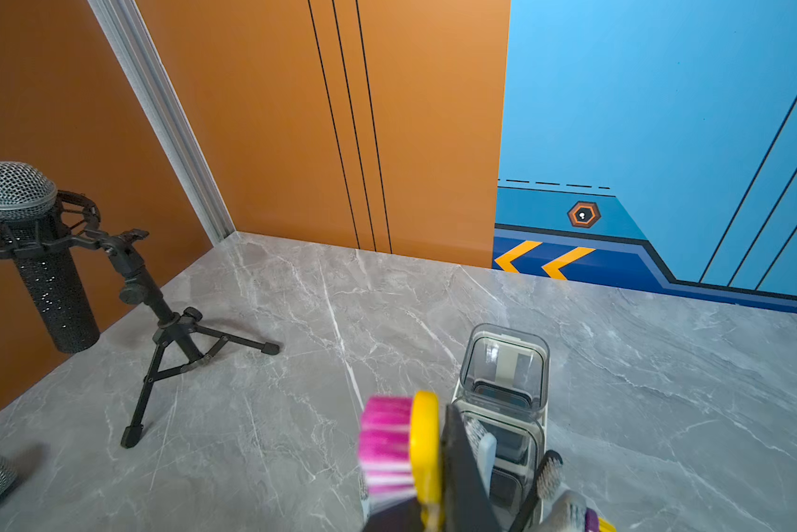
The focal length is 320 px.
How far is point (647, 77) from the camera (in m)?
0.381
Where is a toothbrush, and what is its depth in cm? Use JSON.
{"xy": [399, 460], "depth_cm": 6.6}
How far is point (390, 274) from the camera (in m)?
0.569
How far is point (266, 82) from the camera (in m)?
0.521
